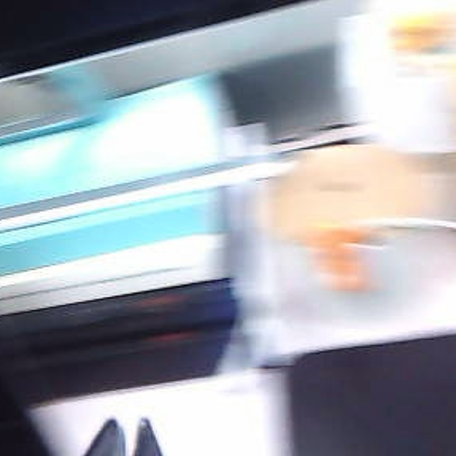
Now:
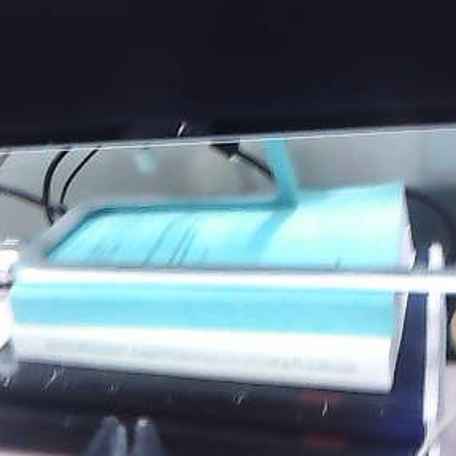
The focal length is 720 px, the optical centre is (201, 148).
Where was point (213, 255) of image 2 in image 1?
[34, 189]
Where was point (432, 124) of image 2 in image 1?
[212, 24]
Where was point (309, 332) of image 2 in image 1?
[137, 244]
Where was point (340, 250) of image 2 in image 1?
[153, 158]
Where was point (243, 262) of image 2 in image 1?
[64, 191]
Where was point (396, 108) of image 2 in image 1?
[176, 15]
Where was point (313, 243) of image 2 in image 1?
[128, 156]
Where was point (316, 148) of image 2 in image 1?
[119, 53]
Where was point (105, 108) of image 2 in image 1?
out of view
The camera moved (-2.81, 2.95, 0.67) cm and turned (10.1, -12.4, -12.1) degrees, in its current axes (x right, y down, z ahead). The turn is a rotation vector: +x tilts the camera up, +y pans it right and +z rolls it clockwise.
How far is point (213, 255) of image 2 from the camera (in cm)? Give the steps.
In image 1: (34, 189)
Lens distortion: small
With the camera's turn undone = (34, 189) rotated by (-10.1, 12.4, 12.1) degrees = (172, 296)
Disparity in x = 172 − 213 = -41 px
Pixels from centre = 172 − 201 = -29 px
Depth = (focal length × move right − pixels from centre × move ahead) / disparity = (720 × (-2.81) − (-29) × 0.67) / (-41) = (-2023.2 − (-19.43)) / (-41) = -2003.77 / (-41) = 48.9 cm
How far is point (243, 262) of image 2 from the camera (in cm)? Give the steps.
In image 1: (64, 191)
Lens distortion: small
With the camera's turn undone = (64, 191) rotated by (-10.1, 12.4, 12.1) degrees = (200, 305)
Disparity in x = 200 − 243 = -43 px
Pixels from centre = 200 − 201 = -1 px
Depth = (focal length × move right − pixels from centre × move ahead) / disparity = (720 × (-2.81) − (-1) × 0.67) / (-43) = (-2023.2 − (-0.67)) / (-43) = -2022.53 / (-43) = 47.0 cm
